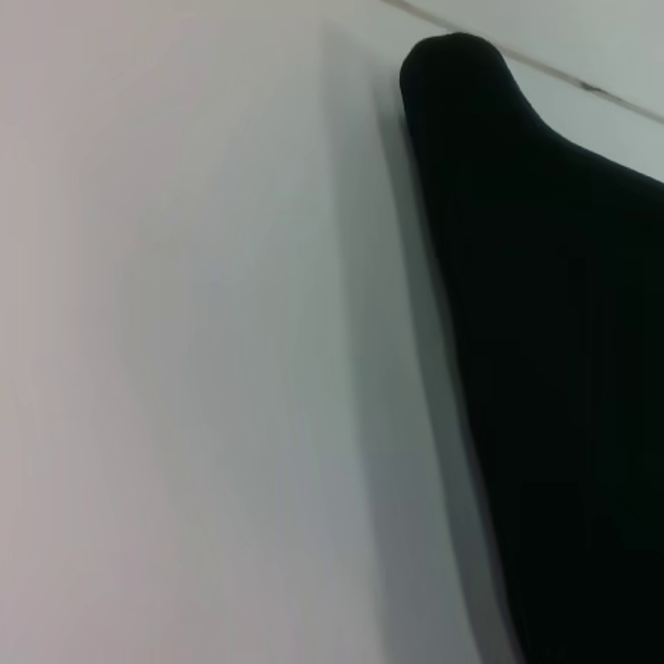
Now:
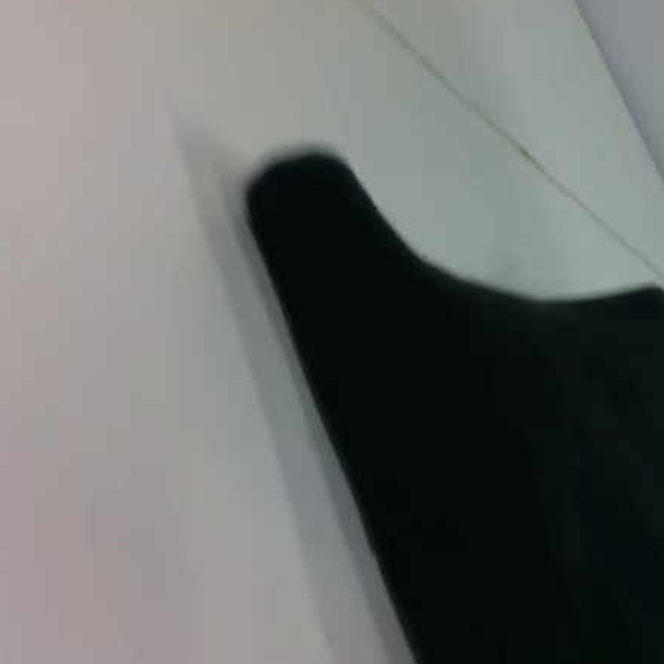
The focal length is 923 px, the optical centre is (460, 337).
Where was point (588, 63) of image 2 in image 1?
out of view
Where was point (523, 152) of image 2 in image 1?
[578, 79]
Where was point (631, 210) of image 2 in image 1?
out of view
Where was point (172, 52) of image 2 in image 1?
out of view
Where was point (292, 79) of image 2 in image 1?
out of view
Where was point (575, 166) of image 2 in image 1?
out of view
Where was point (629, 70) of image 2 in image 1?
out of view
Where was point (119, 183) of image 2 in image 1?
out of view
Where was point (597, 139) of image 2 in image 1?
out of view
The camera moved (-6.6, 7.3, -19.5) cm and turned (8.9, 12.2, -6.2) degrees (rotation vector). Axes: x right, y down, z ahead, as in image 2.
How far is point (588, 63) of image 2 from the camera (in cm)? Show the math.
In image 1: out of view, so can't triangulate
Depth by eye: about 102.9 cm
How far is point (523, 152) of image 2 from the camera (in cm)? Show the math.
In image 1: (578, 79)
Lens distortion: small
Without the rotation = (578, 79) rotated by (-8.9, -12.2, 6.2) degrees = (399, 233)
Shift in x = 399 - 523 = -124 px
Pixels from centre = 399 - 460 = -61 px
Depth = (focal length * move right - pixels from centre * move ahead) / shift = (923 * (-6.6) - (-61) * (-19.5)) / (-124) = (-6091.8 - 1189.5) / (-124) = -7281.3 / (-124) = 58.7 cm
